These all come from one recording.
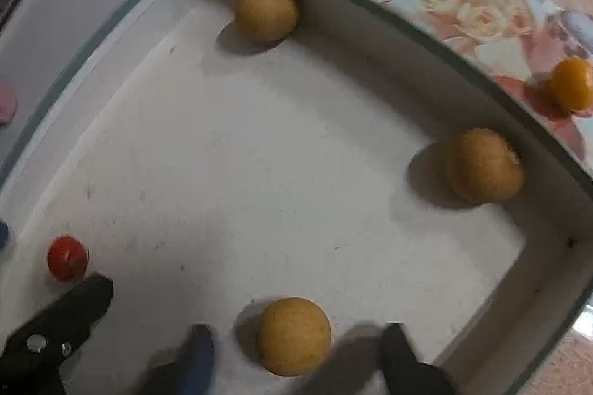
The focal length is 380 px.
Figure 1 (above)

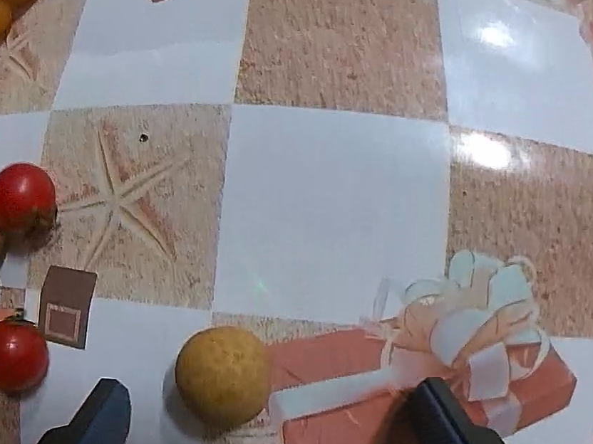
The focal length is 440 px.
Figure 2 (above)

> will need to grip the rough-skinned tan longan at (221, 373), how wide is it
25 mm
